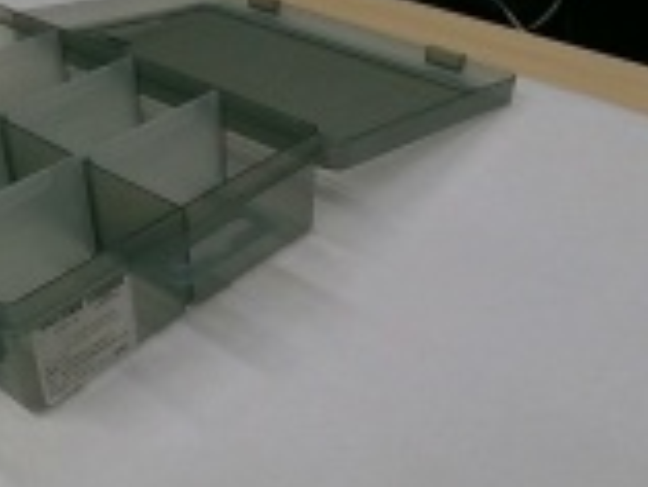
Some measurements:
- What distance is the spot at pixel x=621, y=101 from the camera at in cm?
- The distance between the camera and the spot at pixel x=621, y=101 comes out to 44.9 centimetres.
- Report the depth value at the spot at pixel x=493, y=352. Measure in cm.
- The estimated depth of the spot at pixel x=493, y=352 from the camera is 27.9 centimetres.
- the depth at the spot at pixel x=224, y=200 in cm?
- The distance between the lens and the spot at pixel x=224, y=200 is 28.0 centimetres.
- distance camera the spot at pixel x=344, y=381
Measure in cm.
- The camera is separated from the spot at pixel x=344, y=381 by 26.8 centimetres.
- If I'm looking through this camera, how far away is the spot at pixel x=596, y=348 in cm?
- From the viewpoint of this photo, the spot at pixel x=596, y=348 is 28.1 centimetres away.
